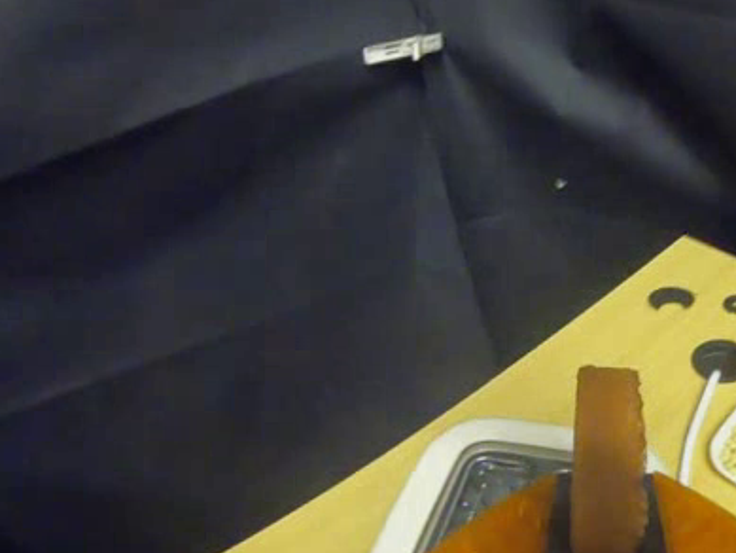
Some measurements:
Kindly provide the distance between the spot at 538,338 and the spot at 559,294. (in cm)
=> 8.5 cm
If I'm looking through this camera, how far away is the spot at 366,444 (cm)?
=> 99.0 cm
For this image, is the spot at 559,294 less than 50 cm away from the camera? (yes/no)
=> no
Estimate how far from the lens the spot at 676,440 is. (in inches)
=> 16.5 in
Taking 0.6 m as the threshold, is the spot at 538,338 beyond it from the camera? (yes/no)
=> yes
